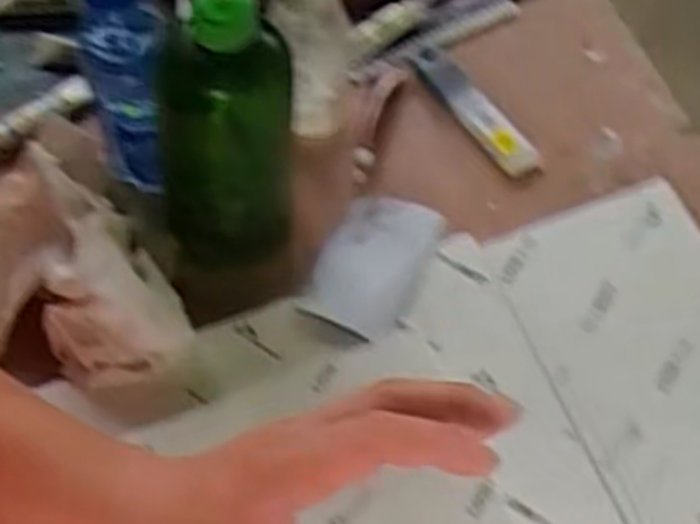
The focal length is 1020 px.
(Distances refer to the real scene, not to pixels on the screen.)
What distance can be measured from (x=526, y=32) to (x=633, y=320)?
0.272 meters

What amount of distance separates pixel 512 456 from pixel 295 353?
161mm

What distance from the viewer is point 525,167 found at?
0.793 meters

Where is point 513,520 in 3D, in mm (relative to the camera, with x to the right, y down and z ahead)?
(103, 164, 644)

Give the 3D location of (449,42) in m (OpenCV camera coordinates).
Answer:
(0.080, -0.179, 0.856)

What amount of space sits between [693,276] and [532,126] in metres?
0.176

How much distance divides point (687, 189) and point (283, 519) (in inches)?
20.45

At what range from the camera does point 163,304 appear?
665 mm

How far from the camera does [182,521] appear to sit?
1.300 ft

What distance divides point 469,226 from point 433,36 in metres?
0.179

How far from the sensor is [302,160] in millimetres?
798

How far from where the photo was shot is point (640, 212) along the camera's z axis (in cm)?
75.8

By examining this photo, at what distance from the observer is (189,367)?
674 mm

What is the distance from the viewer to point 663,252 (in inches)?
29.25

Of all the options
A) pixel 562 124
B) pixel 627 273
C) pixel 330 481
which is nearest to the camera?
pixel 330 481

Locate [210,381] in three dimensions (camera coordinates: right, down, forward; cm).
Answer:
(-9.5, 8.2, 68.6)

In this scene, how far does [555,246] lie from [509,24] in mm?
217

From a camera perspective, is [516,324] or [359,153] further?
[359,153]

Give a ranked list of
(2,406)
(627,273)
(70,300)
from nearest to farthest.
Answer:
(2,406) → (70,300) → (627,273)

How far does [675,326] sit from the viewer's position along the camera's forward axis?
0.715 meters

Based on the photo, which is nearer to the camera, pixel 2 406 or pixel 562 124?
pixel 2 406

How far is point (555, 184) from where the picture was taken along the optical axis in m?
0.803

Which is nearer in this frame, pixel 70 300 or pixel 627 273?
pixel 70 300
